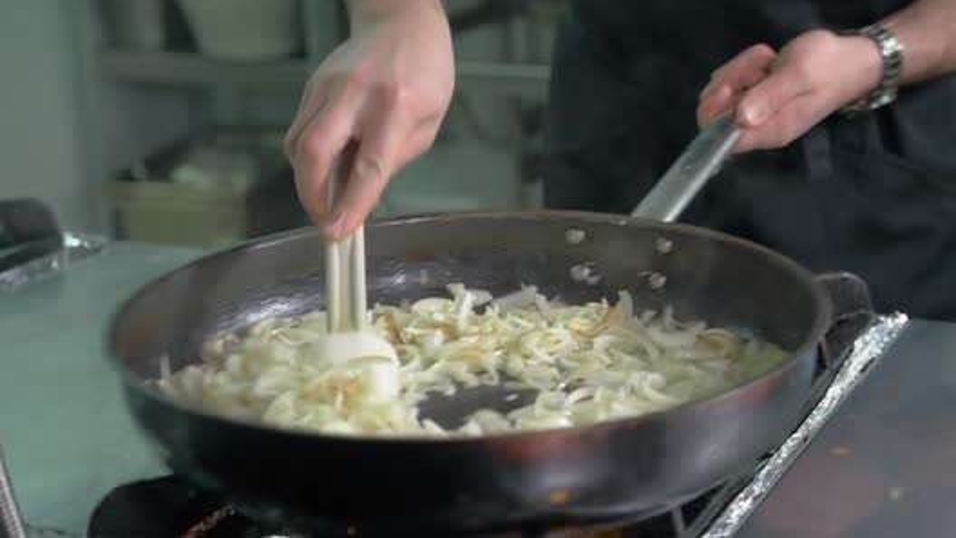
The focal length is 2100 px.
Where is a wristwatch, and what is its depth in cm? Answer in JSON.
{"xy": [889, 69], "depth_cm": 163.0}
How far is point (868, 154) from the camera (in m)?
1.690
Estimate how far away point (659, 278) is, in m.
1.407
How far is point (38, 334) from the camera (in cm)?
152.4
